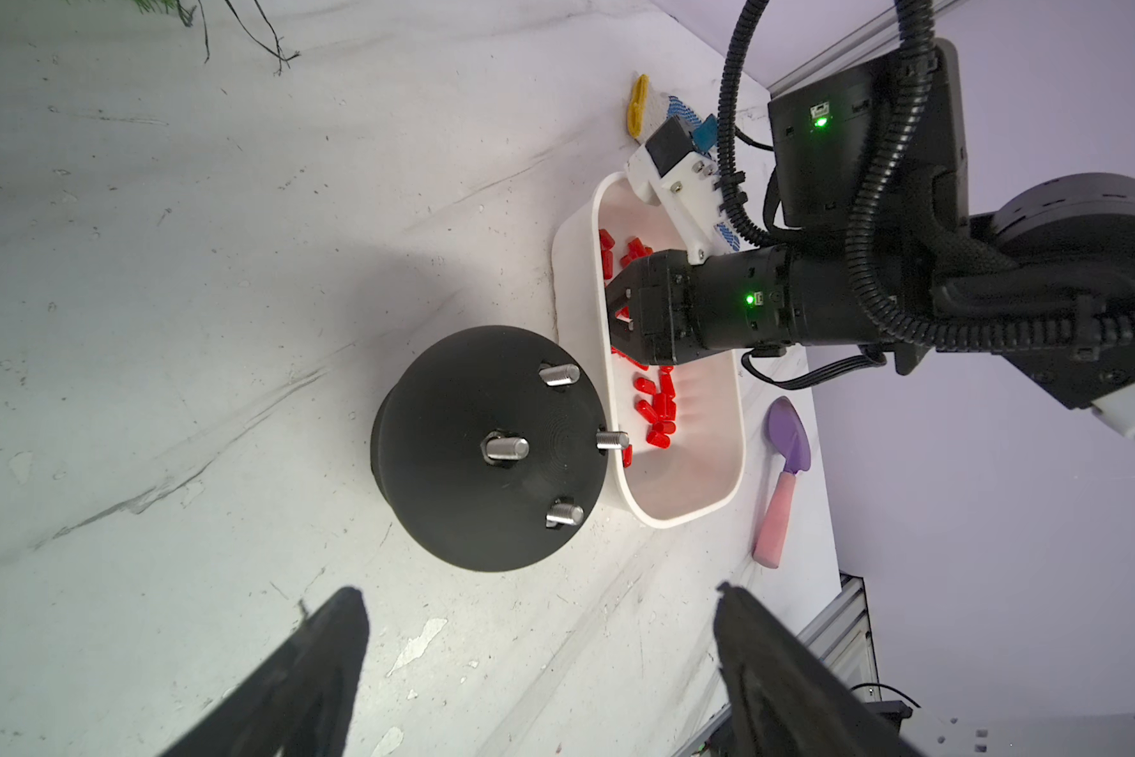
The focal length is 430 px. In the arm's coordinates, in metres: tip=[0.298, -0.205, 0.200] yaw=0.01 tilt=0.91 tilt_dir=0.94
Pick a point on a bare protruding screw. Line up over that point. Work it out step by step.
Bare protruding screw: pixel (556, 375)
Where the gripper would land: (346, 527)
Offset right in the picture ≈ 0.054 m
Offset up in the picture ≈ 0.066 m
Picture right, in the arm's axes = (cos(yaw), sin(yaw)) = (cos(0.01), sin(0.01)) = (1.000, 0.010)
Picture up, in the arm's axes = (-sin(yaw), cos(yaw)) = (-0.010, 1.000)
Move = offset right × picture right + offset up × picture up = 0.054 × (1.000, 0.010) + 0.066 × (-0.010, 1.000) = (0.053, 0.067) m
Goal = tip + move = (0.298, -0.205) + (0.053, 0.067) = (0.351, -0.138) m
Length of the move = √(0.053² + 0.067²) = 0.085 m
Lined up already (within 0.02 m)? 0.085 ≥ 0.02, so no
